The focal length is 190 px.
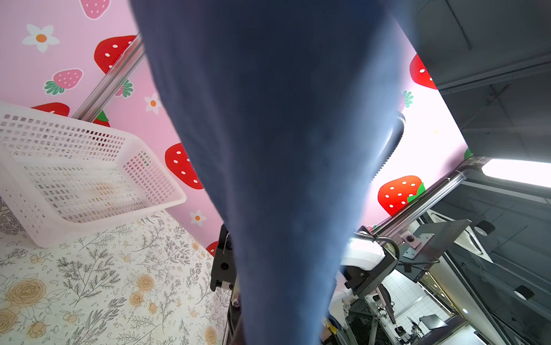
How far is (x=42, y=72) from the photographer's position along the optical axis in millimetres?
462

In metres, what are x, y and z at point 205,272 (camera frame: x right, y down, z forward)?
(-0.199, 0.269, 0.614)

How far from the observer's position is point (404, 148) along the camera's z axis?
0.679 meters

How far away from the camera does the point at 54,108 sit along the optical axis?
55.3cm

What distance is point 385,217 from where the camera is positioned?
0.748 meters

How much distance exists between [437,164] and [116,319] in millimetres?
998

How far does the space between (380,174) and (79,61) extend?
3.181ft

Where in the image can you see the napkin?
(283, 149)

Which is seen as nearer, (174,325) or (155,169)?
(174,325)

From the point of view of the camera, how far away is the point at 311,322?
93 millimetres

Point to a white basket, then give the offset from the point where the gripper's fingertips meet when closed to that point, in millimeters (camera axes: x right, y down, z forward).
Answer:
(89, 167), offset (-489, -88, 434)

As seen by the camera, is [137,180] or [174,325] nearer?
[174,325]

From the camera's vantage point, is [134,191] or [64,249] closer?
[64,249]

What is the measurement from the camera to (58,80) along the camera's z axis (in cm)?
50.4

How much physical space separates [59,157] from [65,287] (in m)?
0.301

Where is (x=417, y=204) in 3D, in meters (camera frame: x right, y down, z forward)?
(0.556, 0.080, 0.714)

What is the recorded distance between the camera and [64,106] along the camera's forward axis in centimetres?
57.1

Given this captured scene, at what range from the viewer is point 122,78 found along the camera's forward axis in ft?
2.026

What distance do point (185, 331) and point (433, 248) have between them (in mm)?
778
